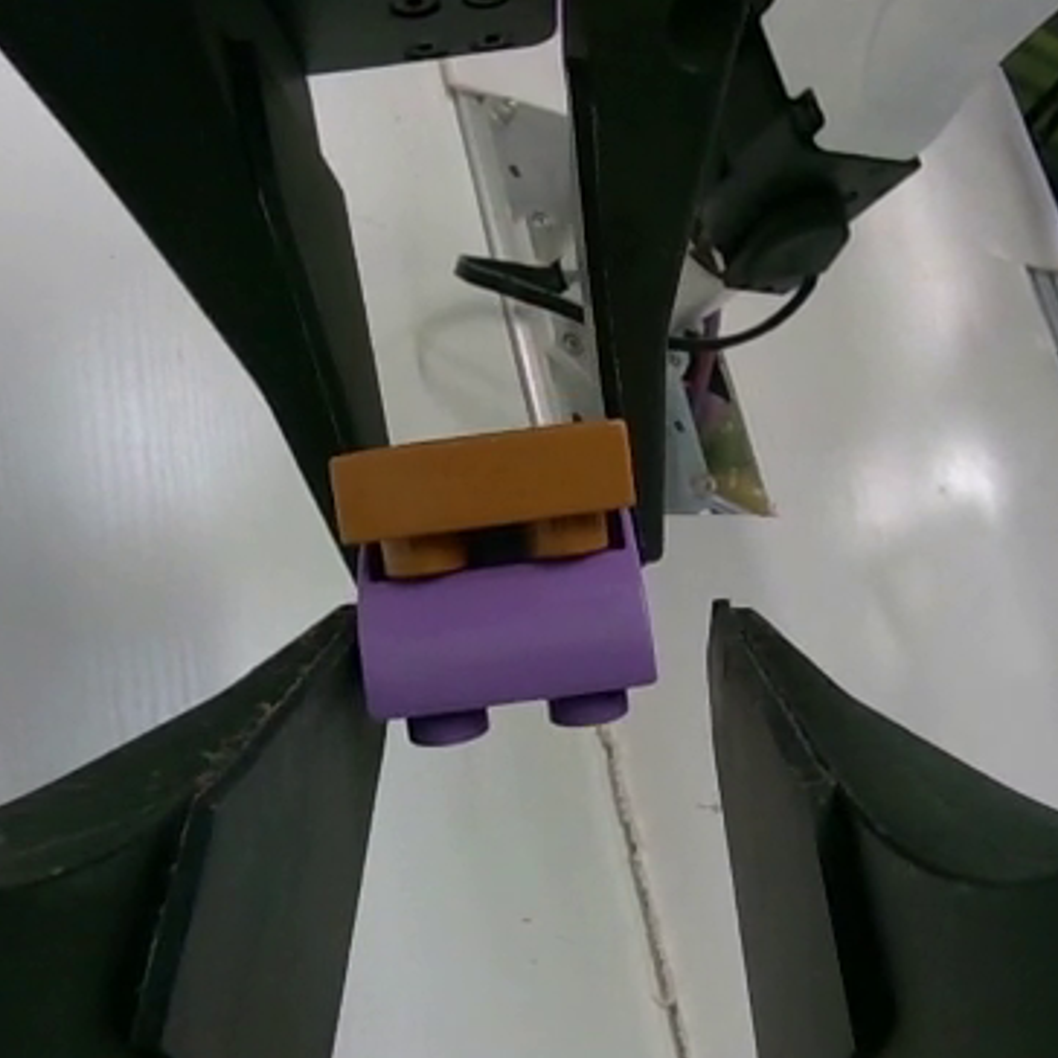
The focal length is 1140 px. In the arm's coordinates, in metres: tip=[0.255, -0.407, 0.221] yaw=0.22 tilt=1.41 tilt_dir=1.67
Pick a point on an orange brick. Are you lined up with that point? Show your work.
Orange brick: pixel (562, 469)
Where the gripper would land if lowered straight down: (104, 882)
Gap right in the image ≈ -0.016 m (measured in the arm's xy plane; from this camera angle, the point appears right of the landing spot)
Gap up in the image ≈ 0.006 m
Image right, in the arm's axes = (cos(yaw), sin(yaw)) = (cos(0.22), sin(0.22)) = (0.976, 0.218)
Image up, in the arm's axes = (-sin(yaw), cos(yaw)) = (-0.218, 0.976)
Move = gap right × image right + gap up × image up = -0.016 × (0.976, 0.218) + 0.006 × (-0.218, 0.976) = (-0.017, 0.002) m
New position = tip + move = (0.255, -0.407) + (-0.017, 0.002) = (0.238, -0.405) m
Distance to move = √((-0.017)² + 0.002²) = 0.017 m
Lined up (within 0.02 m)? 0.017 < 0.02, so yes
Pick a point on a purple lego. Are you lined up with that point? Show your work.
Purple lego: pixel (463, 643)
Where the gripper would land if lowered straight down: (104, 882)
Gap right in the image ≈ -0.020 m (measured in the arm's xy plane; from this camera angle, the point appears right of the landing spot)
Gap up in the image ≈ -0.010 m (measured in the arm's xy plane; from this camera angle, the point appears above the landing spot)
Image right, in the arm's axes = (cos(yaw), sin(yaw)) = (cos(0.22), sin(0.22)) = (0.976, 0.218)
Image up, in the arm's axes = (-sin(yaw), cos(yaw)) = (-0.218, 0.976)
Move = gap right × image right + gap up × image up = -0.020 × (0.976, 0.218) + (-0.010) × (-0.218, 0.976) = (-0.017, -0.014) m
New position = tip + move = (0.255, -0.407) + (-0.017, -0.014) = (0.238, -0.421) m
Distance to move = √((-0.017)² + (-0.014)²) = 0.022 m
Lined up (within 0.02 m)? 0.022 ≥ 0.02, so no
